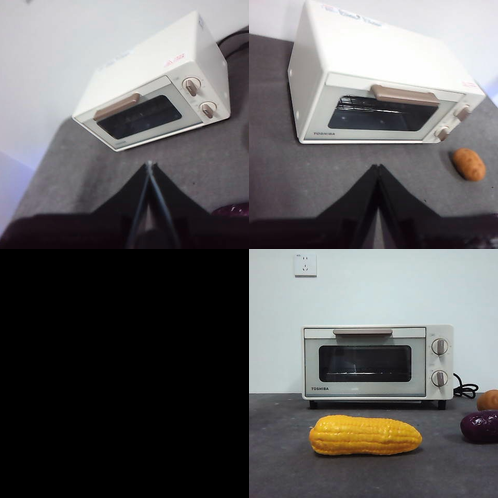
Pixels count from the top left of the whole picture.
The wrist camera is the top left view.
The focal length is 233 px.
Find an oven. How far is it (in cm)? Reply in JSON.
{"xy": [155, 95], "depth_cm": 51.4}
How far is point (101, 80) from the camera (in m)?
0.654
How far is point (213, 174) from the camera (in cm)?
49.9
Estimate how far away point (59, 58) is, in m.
0.939
